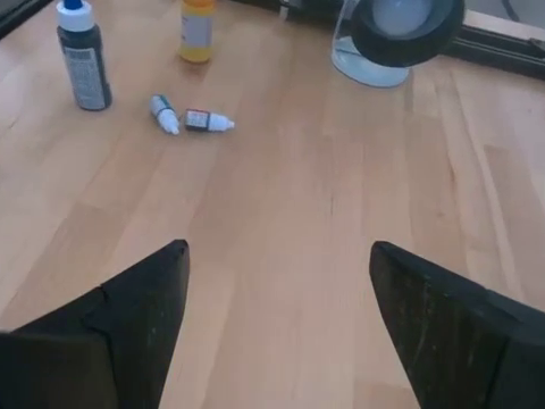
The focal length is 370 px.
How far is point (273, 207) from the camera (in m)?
0.325
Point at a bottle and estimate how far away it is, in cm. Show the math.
Position in the image: (78, 30)
Opposite edges: (64, 59), (101, 51)
Apparent size = sqrt((101 - 64)^2 + (59 - 51)^2) = 38 px
Real size: about 3.3 cm
Depth = focal length * real size / apparent size = 370 * 3.3 / 38 = 32.1 cm
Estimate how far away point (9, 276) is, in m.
0.253
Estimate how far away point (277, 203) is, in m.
0.328
